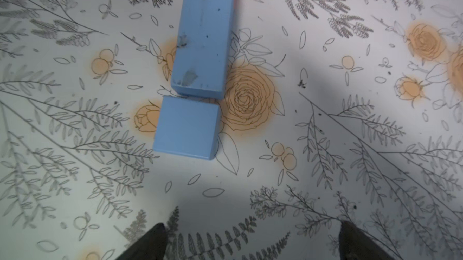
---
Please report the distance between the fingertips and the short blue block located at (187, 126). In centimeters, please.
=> 6.4 cm
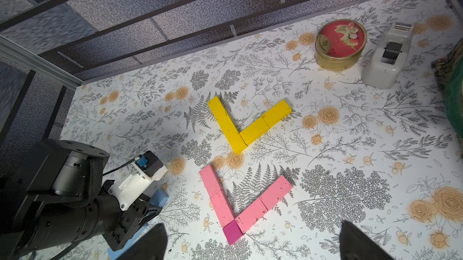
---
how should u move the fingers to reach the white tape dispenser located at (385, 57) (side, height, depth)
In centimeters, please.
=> right by 25.1 cm, up by 6.0 cm and forward by 29.7 cm
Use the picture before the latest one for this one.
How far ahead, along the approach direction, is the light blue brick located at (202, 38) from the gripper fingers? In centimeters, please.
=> 5.3 cm
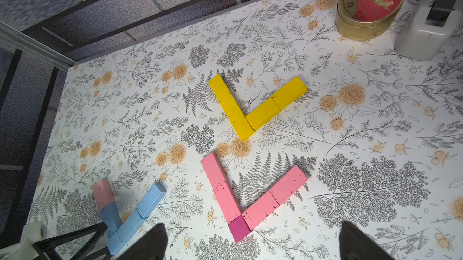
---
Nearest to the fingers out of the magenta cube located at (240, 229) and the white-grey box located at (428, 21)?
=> the magenta cube
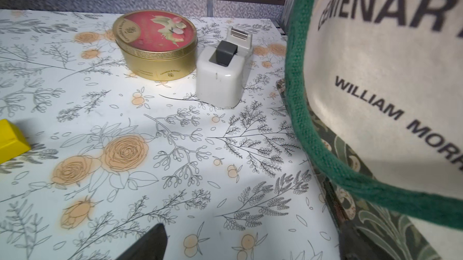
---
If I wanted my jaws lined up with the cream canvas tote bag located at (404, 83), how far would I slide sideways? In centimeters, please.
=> right by 7.2 cm
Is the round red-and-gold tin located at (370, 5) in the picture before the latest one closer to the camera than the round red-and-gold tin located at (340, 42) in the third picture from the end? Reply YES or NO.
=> YES
